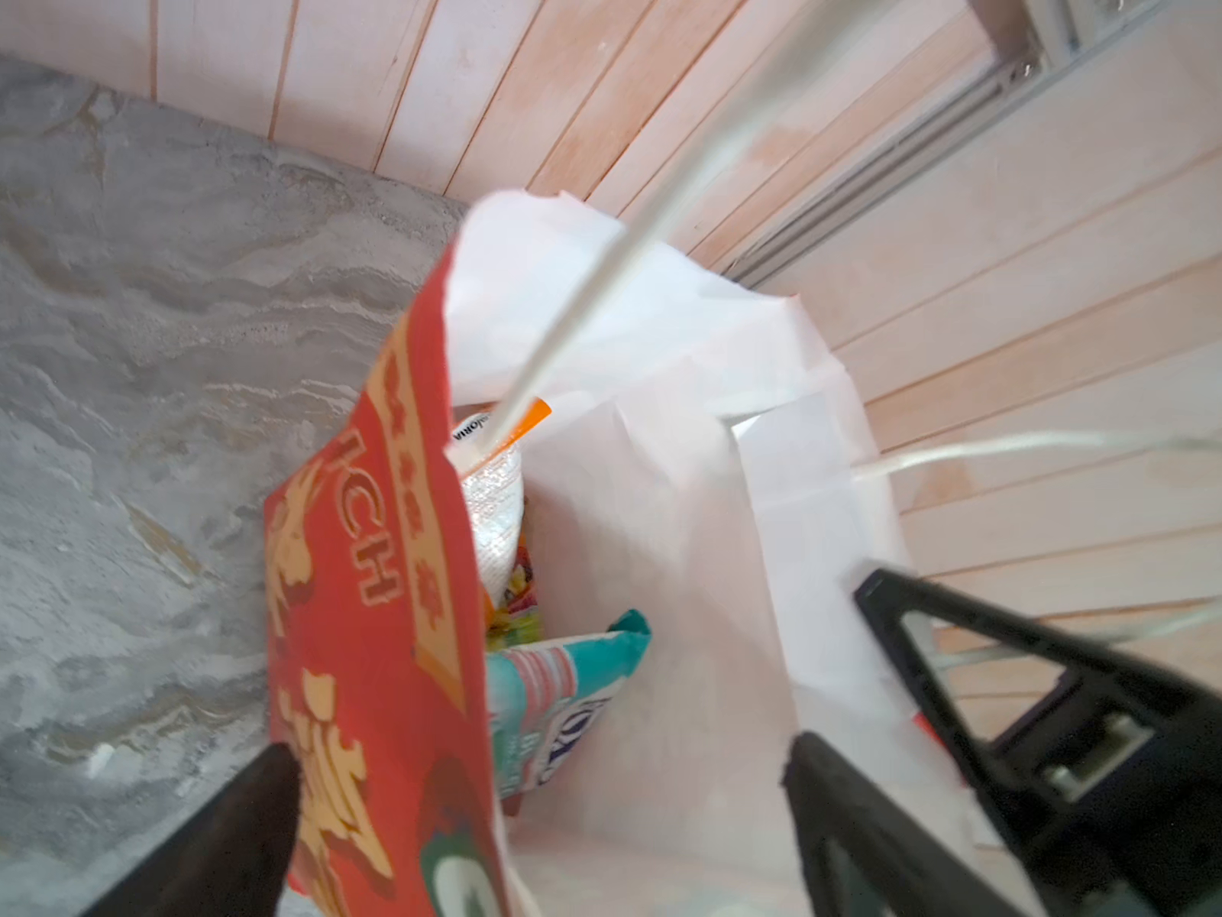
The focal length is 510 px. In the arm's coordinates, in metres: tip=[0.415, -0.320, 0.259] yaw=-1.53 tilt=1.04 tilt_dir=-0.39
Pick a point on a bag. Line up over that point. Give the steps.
Bag: pixel (702, 517)
Where the gripper would land: (276, 746)
Offset right in the image: about 0.121 m
Offset up in the image: about 0.085 m
Image right, in the arm's axes = (cos(yaw), sin(yaw)) = (cos(-1.53), sin(-1.53)) = (0.041, -0.999)
Image up, in the arm's axes = (-sin(yaw), cos(yaw)) = (0.999, 0.041)
Move = offset right * image right + offset up * image up = 0.121 * (0.041, -0.999) + 0.085 * (0.999, 0.041) = (0.090, -0.117) m
Goal = tip + move = (0.415, -0.320) + (0.090, -0.117) = (0.505, -0.437) m
Distance to move = sqrt(0.090^2 + (-0.117)^2) = 0.148 m
Lined up to begin with (within 0.02 m)? 0.148 >= 0.02, so no
